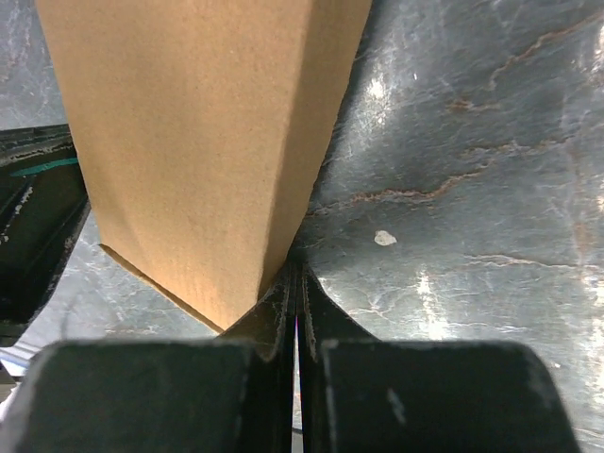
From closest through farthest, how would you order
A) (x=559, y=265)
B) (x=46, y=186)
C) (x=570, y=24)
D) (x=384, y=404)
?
(x=384, y=404), (x=570, y=24), (x=559, y=265), (x=46, y=186)

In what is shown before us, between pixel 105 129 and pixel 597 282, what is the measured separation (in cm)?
15.0

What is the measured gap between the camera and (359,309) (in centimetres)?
15.0

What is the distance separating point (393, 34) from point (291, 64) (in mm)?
33

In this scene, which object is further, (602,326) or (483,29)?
(602,326)

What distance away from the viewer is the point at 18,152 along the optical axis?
11.7 cm

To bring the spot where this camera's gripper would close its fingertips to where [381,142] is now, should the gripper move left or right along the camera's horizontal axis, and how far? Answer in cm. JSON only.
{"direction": "right", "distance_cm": 2.6}

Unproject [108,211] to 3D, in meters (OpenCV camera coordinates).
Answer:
(-0.074, -0.006, 0.140)

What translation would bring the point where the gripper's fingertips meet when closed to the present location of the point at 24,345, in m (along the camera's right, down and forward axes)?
(-0.358, 0.137, 0.326)

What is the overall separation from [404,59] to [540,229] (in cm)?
5.8

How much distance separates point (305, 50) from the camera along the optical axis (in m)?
0.07

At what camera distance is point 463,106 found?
0.09 metres

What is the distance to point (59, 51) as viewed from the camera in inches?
4.16

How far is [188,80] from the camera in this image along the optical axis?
3.43 inches

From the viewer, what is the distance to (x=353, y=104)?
10.4 centimetres

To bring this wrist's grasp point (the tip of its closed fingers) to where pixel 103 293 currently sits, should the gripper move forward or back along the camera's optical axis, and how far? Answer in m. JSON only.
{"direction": "forward", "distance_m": 0.112}

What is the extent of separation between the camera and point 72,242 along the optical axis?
14.1cm

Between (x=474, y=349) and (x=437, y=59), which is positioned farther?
(x=437, y=59)

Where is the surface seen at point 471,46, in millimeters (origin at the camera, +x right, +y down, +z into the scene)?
(39, -41, 84)

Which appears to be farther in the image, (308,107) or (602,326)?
(602,326)

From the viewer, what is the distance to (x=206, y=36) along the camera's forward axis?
7.8 cm

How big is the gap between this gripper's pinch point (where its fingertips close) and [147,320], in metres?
0.15

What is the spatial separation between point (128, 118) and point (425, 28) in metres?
0.08

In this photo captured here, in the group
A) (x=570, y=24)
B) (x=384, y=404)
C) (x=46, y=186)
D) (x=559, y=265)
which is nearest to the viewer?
(x=384, y=404)

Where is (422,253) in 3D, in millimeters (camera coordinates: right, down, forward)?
(40, 9, 121)

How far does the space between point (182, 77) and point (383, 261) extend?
8.6cm
